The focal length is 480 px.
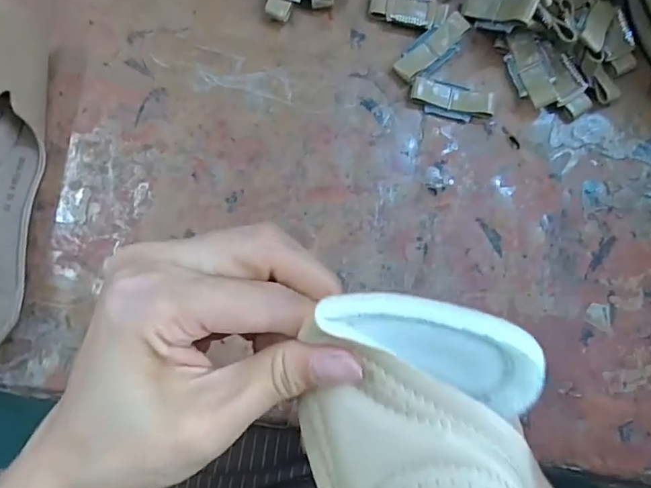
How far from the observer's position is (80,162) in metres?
0.37

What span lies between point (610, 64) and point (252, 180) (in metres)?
0.31

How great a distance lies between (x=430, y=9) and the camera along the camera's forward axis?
1.285ft

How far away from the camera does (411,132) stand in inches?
15.19

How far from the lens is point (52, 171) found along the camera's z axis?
36.4 centimetres

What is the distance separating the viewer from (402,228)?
37.4 centimetres

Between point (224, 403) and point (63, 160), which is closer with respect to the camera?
point (224, 403)

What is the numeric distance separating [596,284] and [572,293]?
2.3 centimetres

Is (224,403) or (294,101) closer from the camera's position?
(224,403)

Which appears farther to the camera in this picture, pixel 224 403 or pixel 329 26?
pixel 329 26

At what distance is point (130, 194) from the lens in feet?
1.22

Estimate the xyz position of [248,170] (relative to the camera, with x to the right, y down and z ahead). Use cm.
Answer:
(-5.9, -5.6, 37.2)

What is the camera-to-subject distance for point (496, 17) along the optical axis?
1.233 ft

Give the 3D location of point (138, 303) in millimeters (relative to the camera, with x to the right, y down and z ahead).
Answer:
(-55, 17, 142)

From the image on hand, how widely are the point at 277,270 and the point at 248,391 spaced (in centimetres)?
3.9

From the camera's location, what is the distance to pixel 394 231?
1.225ft

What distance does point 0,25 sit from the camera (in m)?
0.32

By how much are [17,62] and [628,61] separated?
472 mm

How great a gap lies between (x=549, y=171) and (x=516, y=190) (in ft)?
0.11

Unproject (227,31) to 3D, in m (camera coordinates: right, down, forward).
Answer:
(-0.079, -0.172, 0.391)

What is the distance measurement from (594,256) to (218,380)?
334mm
